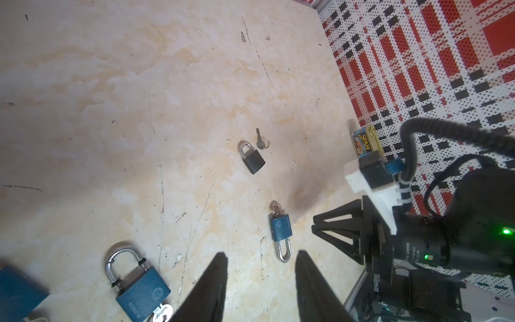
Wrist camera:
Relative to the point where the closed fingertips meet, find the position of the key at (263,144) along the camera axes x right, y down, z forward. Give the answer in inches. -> (0.2, -3.0, 9.7)
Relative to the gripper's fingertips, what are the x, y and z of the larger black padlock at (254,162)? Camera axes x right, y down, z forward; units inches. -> (-0.4, -1.8, 8.4)
